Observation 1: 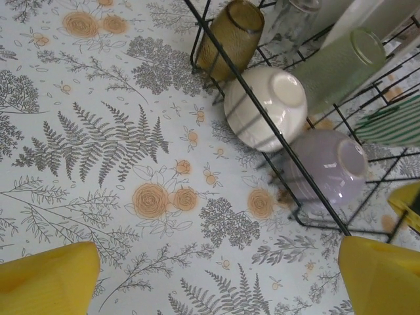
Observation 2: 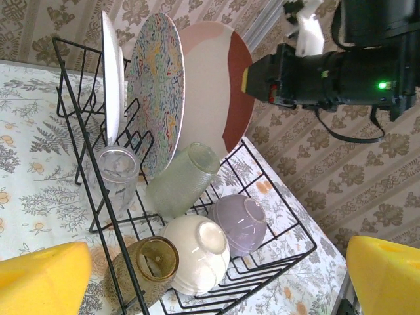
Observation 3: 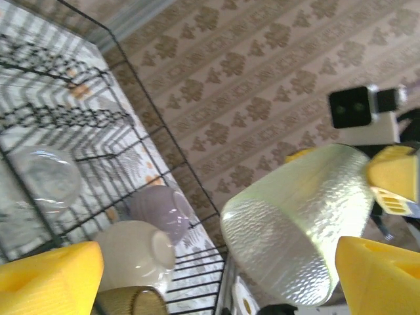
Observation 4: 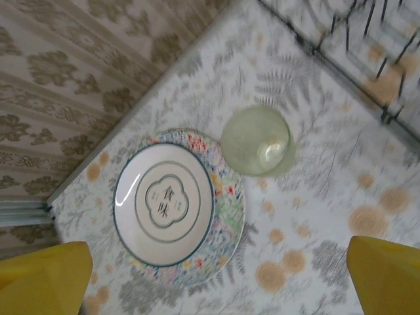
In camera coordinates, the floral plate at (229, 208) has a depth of 38 centimeters.
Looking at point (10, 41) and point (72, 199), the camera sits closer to point (10, 41).
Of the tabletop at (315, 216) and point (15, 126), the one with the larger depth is point (15, 126).
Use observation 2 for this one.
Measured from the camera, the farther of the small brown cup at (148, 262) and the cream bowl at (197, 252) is the cream bowl.
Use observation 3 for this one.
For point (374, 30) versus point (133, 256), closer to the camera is point (133, 256).
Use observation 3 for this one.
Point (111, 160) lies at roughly 47 centimeters from the camera.
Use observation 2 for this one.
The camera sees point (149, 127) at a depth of 43 centimeters.
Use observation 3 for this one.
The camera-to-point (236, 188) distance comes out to 74 centimeters.
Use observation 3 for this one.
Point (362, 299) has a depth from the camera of 8 centimeters.
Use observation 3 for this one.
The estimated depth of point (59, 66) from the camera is 48 centimeters.
